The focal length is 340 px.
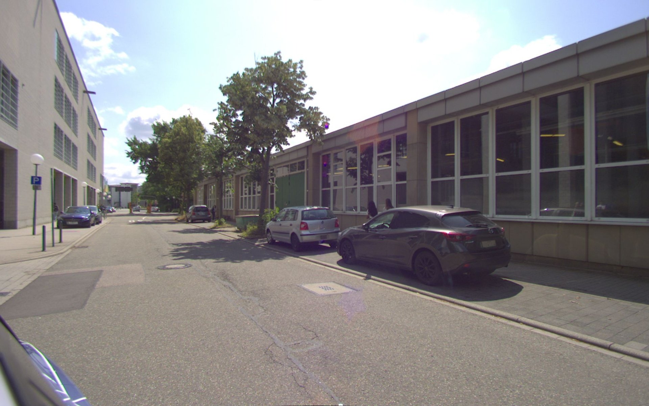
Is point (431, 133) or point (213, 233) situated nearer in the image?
point (431, 133)

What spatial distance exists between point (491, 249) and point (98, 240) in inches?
630

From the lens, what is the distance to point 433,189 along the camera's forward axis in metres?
11.7

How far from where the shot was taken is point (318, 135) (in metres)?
14.5

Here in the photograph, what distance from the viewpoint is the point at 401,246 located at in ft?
22.6

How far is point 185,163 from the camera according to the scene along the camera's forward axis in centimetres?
3456

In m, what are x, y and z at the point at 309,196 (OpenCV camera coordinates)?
(-0.53, -0.29, 18.18)

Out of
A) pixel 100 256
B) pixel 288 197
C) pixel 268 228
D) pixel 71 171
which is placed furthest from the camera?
pixel 71 171

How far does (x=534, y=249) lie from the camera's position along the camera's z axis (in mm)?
8439

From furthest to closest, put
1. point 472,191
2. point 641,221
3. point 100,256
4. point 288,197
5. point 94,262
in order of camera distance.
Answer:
1. point 288,197
2. point 472,191
3. point 100,256
4. point 94,262
5. point 641,221

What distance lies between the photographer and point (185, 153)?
113 ft

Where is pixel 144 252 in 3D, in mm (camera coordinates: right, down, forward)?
(-5693, 1609, 10949)

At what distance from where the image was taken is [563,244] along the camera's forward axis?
25.8 ft

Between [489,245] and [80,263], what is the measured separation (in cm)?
980

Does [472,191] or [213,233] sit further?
[213,233]

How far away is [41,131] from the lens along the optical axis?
2662cm

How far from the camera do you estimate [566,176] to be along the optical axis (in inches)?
472

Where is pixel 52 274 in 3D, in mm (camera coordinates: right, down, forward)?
(-5930, 1577, 7498)

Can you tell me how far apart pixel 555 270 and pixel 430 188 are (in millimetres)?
4866

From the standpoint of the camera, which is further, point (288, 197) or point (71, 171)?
point (71, 171)

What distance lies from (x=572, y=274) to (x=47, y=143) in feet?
119

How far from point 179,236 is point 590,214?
52.6ft

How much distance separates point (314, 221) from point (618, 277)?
751 centimetres
